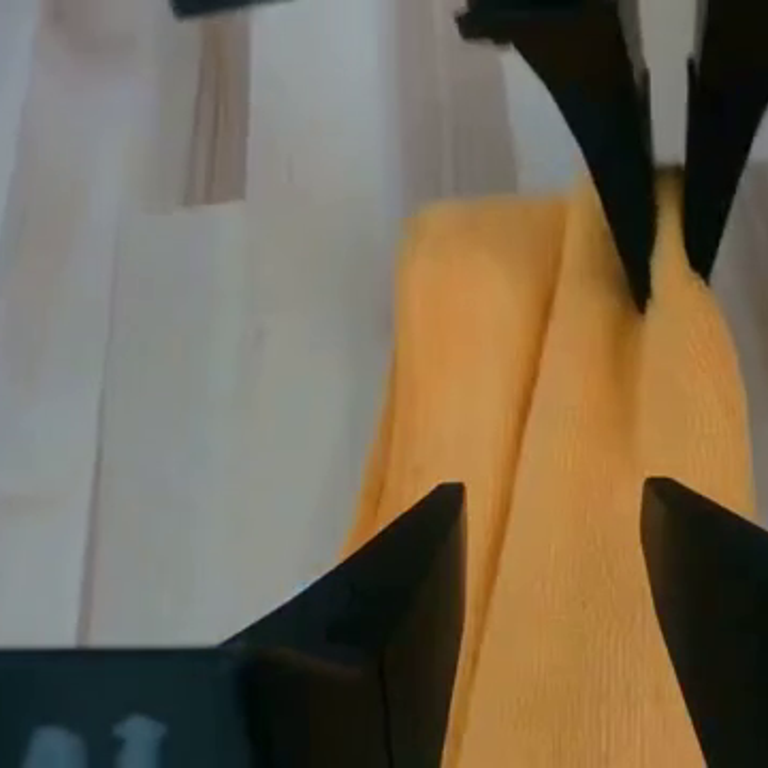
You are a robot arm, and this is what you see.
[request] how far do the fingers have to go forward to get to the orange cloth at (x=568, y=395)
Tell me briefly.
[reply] 7.5 centimetres.
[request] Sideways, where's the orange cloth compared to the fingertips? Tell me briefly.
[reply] 1.1 centimetres right, more or less.
